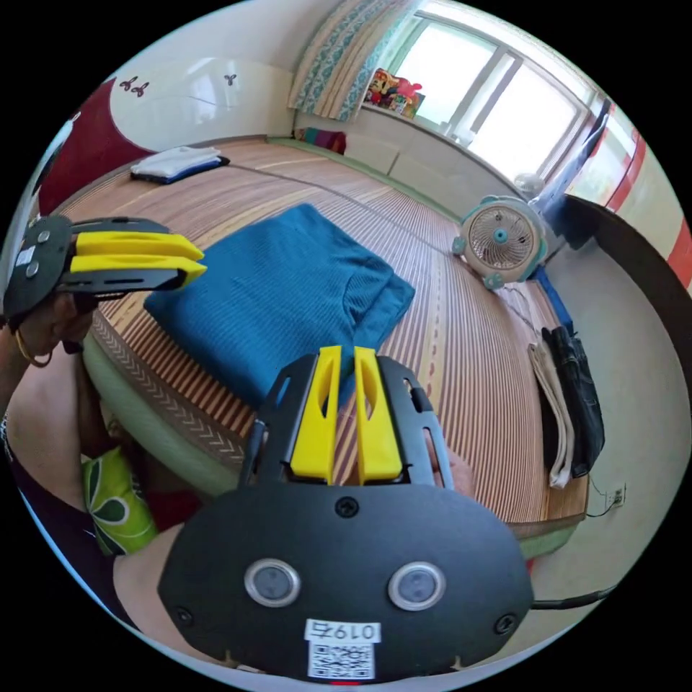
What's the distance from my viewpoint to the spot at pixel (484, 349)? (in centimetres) 39.2 cm
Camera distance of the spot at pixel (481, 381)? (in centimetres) 33.6 cm
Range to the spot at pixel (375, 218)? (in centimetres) 56.2 cm
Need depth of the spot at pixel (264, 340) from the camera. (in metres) 0.196 m
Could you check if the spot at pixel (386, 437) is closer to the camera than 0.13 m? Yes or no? yes
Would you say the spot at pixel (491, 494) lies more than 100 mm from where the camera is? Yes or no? yes
